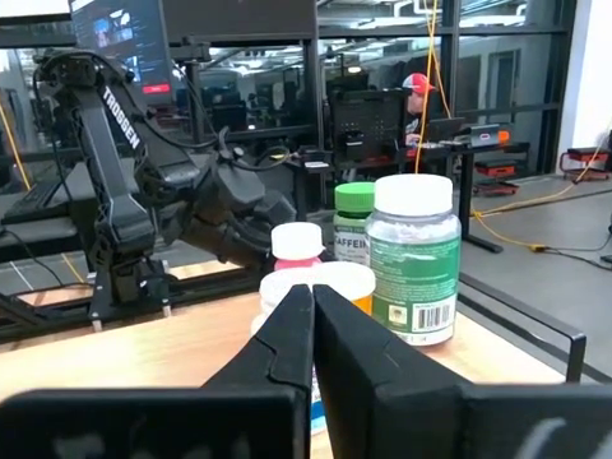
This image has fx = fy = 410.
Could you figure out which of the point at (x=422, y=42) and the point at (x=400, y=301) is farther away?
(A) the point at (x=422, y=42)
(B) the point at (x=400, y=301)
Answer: A
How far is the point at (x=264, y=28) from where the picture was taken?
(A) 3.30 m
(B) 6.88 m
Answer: A
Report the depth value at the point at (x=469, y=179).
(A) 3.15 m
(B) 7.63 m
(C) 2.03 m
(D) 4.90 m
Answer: A
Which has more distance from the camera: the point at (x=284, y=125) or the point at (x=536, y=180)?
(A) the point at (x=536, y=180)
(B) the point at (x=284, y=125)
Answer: A
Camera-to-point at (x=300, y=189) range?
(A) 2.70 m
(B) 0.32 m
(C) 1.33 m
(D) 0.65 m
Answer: A
